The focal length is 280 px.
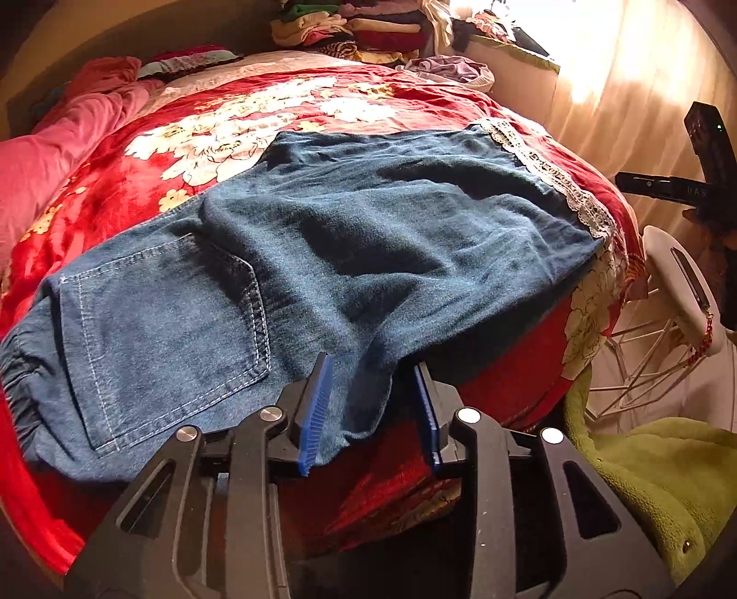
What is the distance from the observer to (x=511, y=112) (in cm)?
46.0

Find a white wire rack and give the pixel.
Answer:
[672, 295]

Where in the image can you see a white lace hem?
[552,184]

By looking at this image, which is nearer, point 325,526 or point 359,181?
point 325,526

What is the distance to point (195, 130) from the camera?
0.277m

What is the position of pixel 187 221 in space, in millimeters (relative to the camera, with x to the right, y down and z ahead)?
(-115, -46, 150)

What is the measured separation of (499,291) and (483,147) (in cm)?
19.4

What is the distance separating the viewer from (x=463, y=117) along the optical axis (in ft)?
1.107

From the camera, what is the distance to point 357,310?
14.1 cm

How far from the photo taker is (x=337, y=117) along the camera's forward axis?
31.3 centimetres

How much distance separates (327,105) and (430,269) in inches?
12.81

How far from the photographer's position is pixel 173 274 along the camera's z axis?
0.135 m

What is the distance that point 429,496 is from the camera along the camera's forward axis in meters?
0.150

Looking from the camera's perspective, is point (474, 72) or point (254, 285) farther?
point (474, 72)

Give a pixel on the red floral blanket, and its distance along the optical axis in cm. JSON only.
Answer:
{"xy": [258, 115], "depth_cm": 30.4}

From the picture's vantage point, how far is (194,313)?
0.129 metres

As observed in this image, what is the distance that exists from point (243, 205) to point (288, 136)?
0.095 metres

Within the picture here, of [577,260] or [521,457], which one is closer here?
[521,457]

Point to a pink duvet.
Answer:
(55,147)

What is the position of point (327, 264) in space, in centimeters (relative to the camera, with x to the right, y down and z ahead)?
(-2.2, -1.6, 15.3)

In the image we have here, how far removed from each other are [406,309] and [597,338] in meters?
0.243
